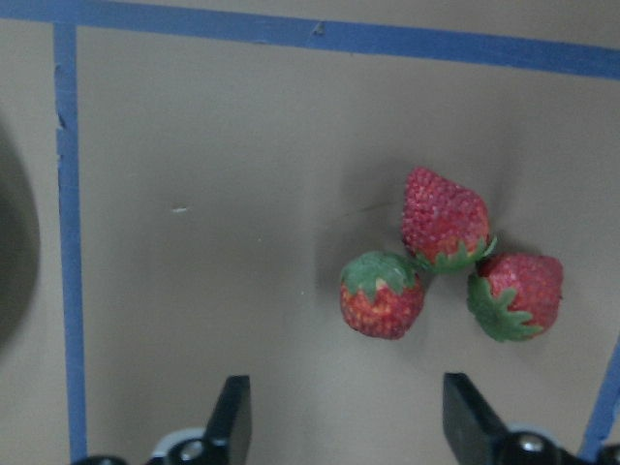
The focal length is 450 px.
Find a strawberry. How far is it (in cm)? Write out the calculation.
Location: (515, 288)
Edge pixels: (515, 254), (515, 340)
Span in the image = 340 - 254 = 86 px
Physical span: about 3.0 cm
Depth = focal length * physical span / span in the image = 450 * 3.0 / 86 = 15.7 cm
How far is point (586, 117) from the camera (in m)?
0.159
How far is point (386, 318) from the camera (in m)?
0.158
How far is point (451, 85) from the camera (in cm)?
16.2
